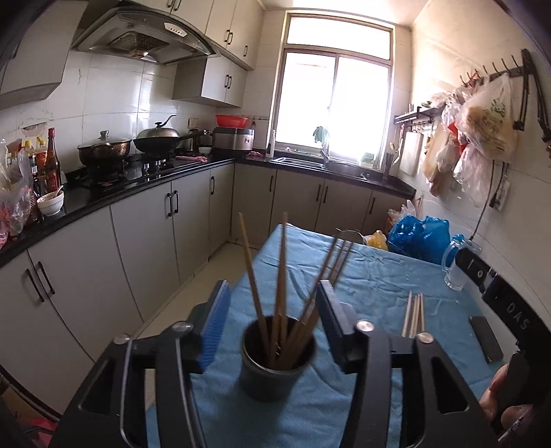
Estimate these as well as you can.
Who's closer to the camera, pixel <151, 346> or pixel <441, 240>? Tell me briefly.
Answer: Going with pixel <151, 346>.
How far away does the kitchen counter at <139, 182> sit from the point where this was shot? Tell me briefly.
Answer: 30.9 in or so.
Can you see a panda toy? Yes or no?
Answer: no
So how far away from us is the dark grey cup in this picture? Tell me briefly.
Answer: 8.4 in, roughly.
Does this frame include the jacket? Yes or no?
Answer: no
